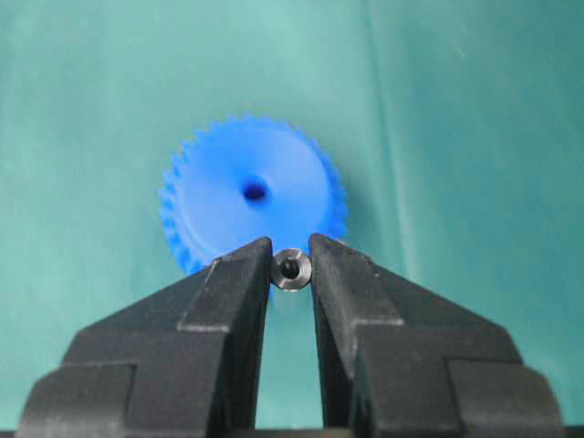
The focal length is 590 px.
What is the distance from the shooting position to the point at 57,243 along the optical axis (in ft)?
1.003

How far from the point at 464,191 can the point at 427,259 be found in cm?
4.8

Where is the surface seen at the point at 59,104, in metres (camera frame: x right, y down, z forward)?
(-0.127, -0.068, 0.329)

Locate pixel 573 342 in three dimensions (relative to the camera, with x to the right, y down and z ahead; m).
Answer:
(0.150, 0.061, 0.313)

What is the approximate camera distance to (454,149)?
34.3 centimetres

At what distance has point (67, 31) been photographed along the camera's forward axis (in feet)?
1.125

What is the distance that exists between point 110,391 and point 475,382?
0.046 meters

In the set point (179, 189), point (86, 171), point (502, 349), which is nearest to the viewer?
point (502, 349)

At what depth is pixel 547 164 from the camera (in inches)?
13.61

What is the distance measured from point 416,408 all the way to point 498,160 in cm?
29.8

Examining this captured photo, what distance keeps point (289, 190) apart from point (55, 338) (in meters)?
0.136

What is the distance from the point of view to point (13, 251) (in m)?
0.302

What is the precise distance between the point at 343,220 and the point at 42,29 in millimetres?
207

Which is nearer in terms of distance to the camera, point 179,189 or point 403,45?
point 179,189

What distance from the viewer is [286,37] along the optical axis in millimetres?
355

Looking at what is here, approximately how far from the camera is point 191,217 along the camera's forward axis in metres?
0.276

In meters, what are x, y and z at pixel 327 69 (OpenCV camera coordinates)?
(0.023, -0.093, 0.351)

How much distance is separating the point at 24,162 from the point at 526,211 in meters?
0.278

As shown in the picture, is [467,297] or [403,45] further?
[403,45]

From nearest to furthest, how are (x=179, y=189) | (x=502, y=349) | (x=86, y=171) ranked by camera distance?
1. (x=502, y=349)
2. (x=179, y=189)
3. (x=86, y=171)

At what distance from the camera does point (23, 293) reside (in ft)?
0.971

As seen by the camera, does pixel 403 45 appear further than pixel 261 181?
Yes

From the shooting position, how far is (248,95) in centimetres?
34.2
